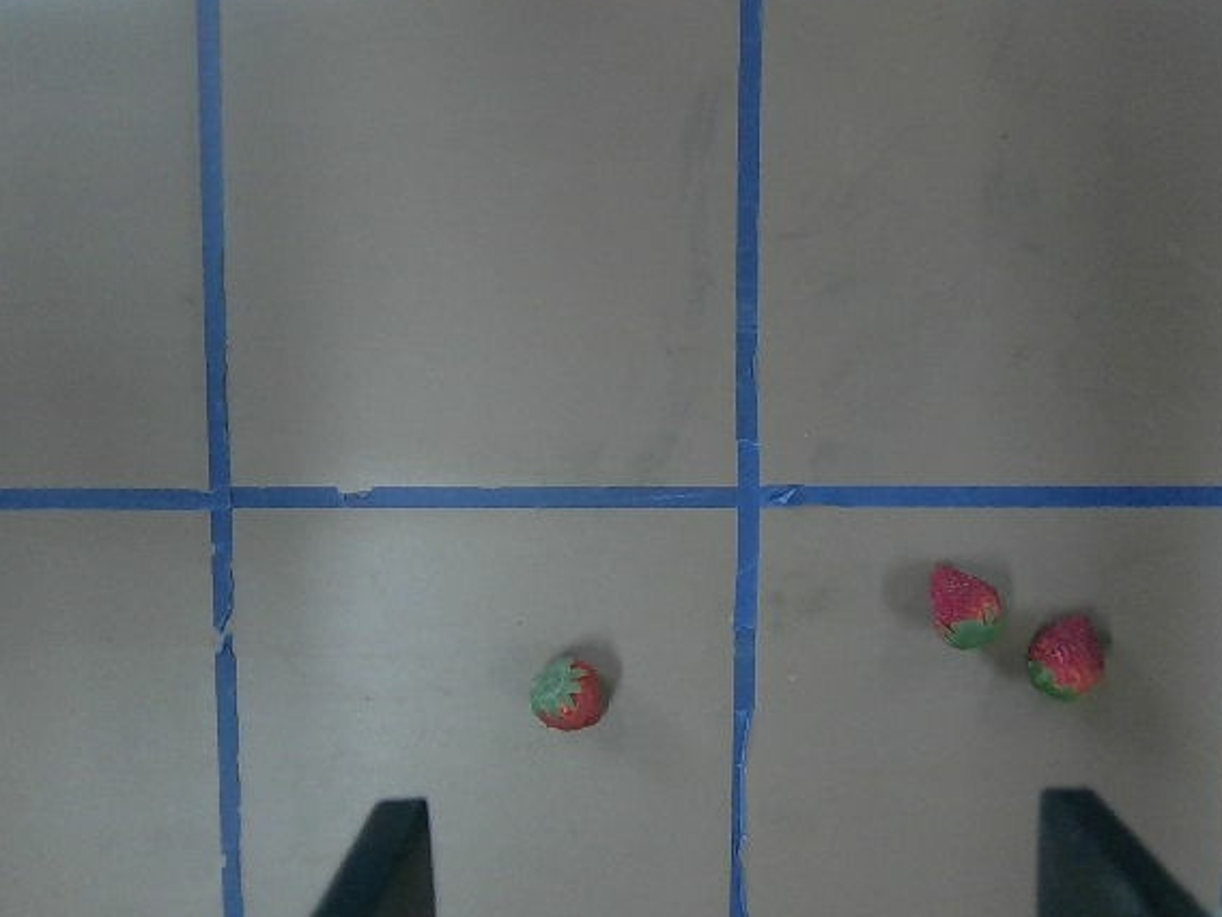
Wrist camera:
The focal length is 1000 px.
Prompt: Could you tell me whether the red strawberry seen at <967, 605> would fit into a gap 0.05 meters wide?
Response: yes

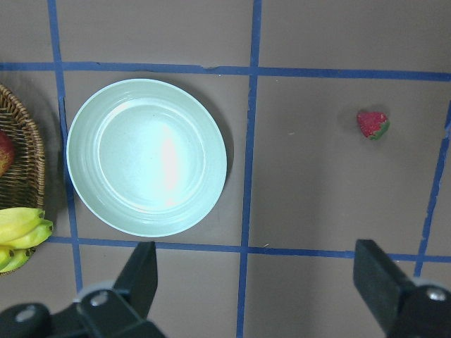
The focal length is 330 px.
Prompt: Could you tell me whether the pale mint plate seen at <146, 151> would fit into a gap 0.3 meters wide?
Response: yes

